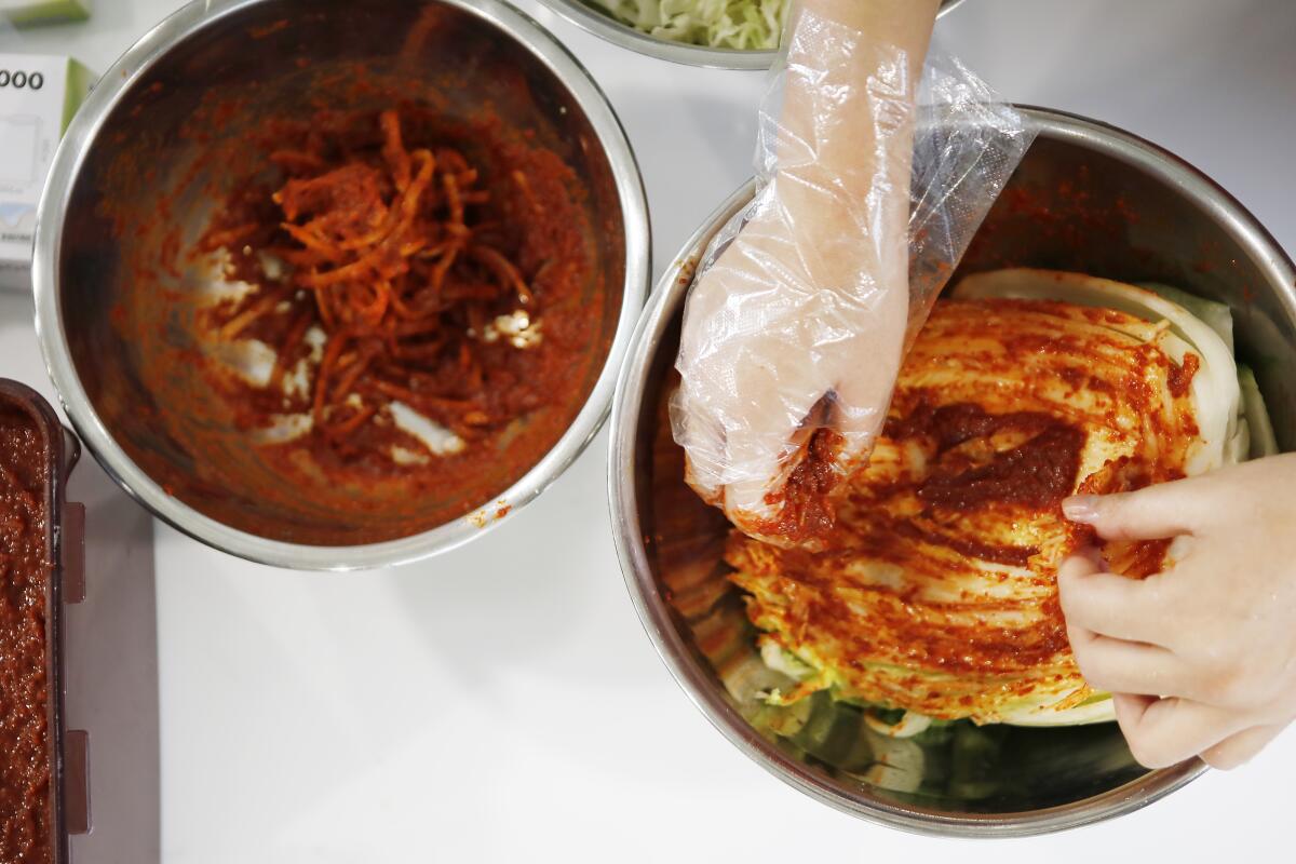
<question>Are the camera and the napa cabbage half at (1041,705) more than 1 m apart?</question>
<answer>nope</answer>
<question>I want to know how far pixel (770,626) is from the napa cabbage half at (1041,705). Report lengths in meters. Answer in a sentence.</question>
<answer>The segment joining pixel (770,626) and the napa cabbage half at (1041,705) has a length of 0.121 m.</answer>
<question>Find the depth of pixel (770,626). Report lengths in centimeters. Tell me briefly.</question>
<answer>Pixel (770,626) lies at roughly 64.6 cm from the camera.</answer>
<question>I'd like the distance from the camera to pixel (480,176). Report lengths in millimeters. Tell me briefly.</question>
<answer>Pixel (480,176) appears at a camera distance of 705 mm.</answer>
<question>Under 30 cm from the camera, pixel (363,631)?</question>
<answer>nope</answer>
